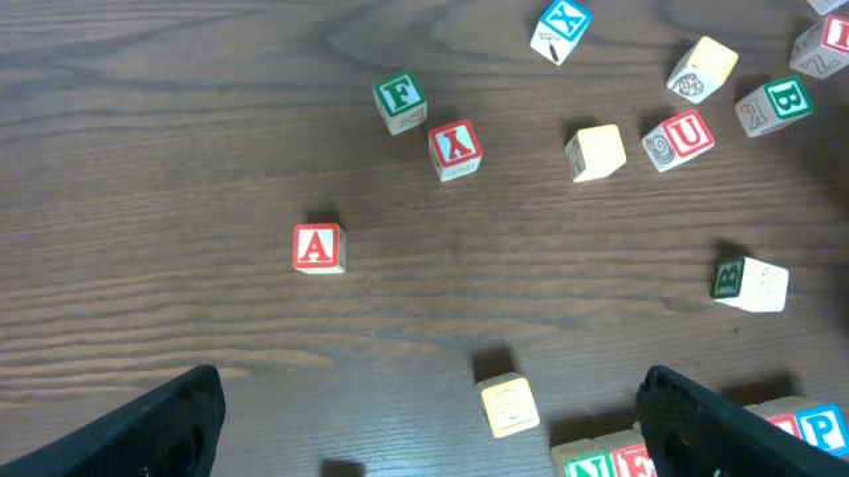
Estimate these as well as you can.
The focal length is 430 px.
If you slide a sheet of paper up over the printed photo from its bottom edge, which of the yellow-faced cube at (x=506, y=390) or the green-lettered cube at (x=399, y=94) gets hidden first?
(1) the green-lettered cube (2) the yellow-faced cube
2

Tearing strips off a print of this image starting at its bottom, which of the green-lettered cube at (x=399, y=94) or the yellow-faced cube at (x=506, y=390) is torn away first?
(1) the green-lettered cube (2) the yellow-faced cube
2

